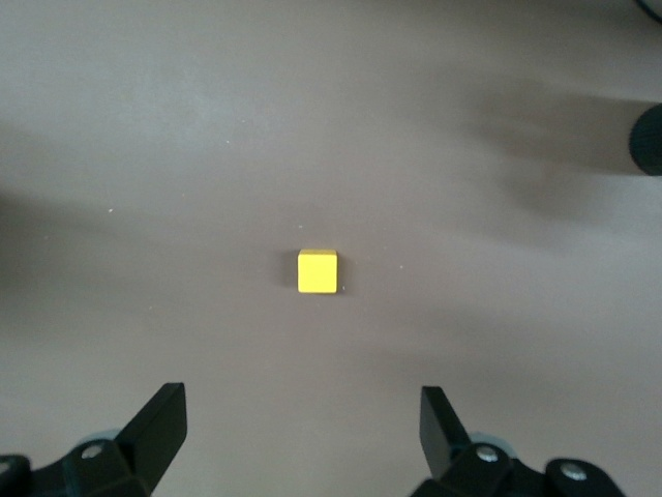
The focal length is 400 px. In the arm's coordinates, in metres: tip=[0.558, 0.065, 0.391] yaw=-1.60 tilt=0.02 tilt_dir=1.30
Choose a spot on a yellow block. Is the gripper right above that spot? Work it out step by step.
Yellow block: pixel (318, 264)
Where the gripper would land: (328, 265)
Gap right in the picture ≈ -0.014 m
Gap up in the picture ≈ 0.001 m
Picture right, in the arm's axes = (cos(yaw), sin(yaw)) = (cos(-1.60), sin(-1.60)) = (-0.029, -1.000)
Picture up, in the arm's axes = (-sin(yaw), cos(yaw)) = (1.000, -0.029)
Move = gap right · picture right + gap up · picture up = -0.014 · (-0.029, -1.000) + 0.001 · (1.000, -0.029) = (0.001, 0.014) m
Goal = tip + move = (0.558, 0.065) + (0.001, 0.014) = (0.559, 0.079) m
Length of the move = √(0.001² + 0.014²) = 0.014 m
Lined up (within 0.02 m)? 0.014 < 0.02, so yes
